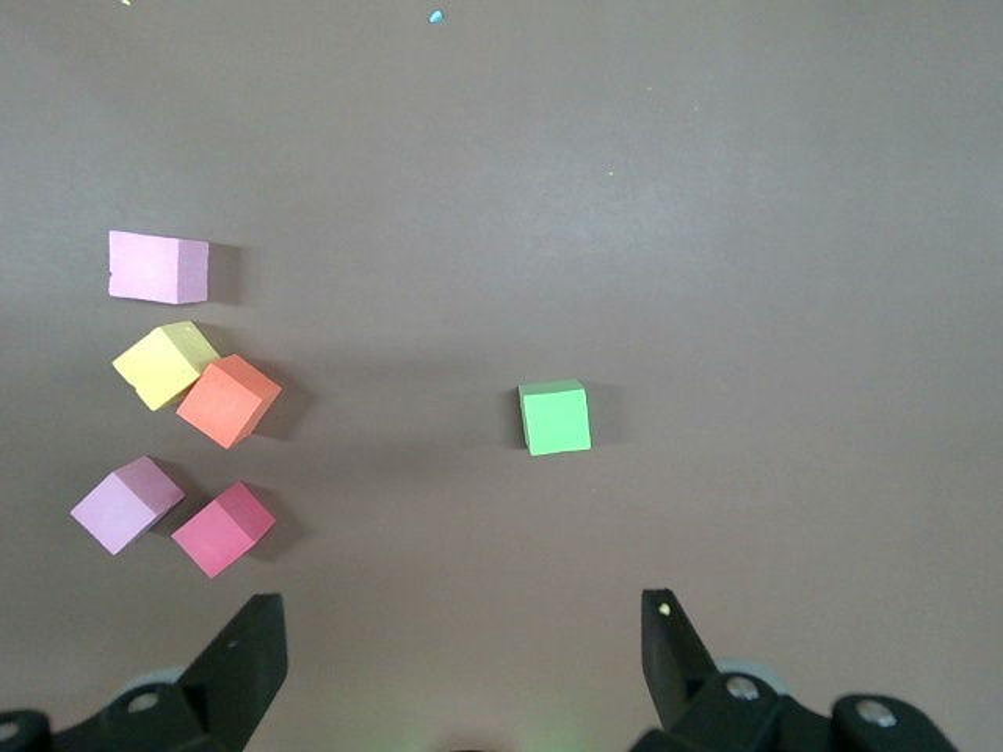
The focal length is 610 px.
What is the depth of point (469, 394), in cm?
63.4
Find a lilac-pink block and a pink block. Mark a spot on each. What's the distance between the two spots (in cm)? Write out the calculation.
Lilac-pink block: pixel (137, 494), depth ≈ 58.6 cm
Pink block: pixel (162, 270), depth ≈ 55.2 cm
Gap in the image plane ≈ 21.7 cm
Depth gap = 58.6 − 55.2 = 3.4 cm
Straight-line distance = √(gap in the image plane² + depth gap²) = √(21.7² + 3.4²) = 22.0 cm
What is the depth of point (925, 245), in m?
0.613
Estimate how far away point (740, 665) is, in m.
0.686
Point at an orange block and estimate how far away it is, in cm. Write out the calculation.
Pixel: (228, 400)
Edge pixels: (206, 432), (252, 367)
Span in pixels = √((252 − 206)² + (432 − 367)²) = 80 px
Actual span ≈ 7.6 cm
Distance from the camera = focal length × actual span ÷ span in pixels = 610 × 7.6 ÷ 80 = 58.0 cm
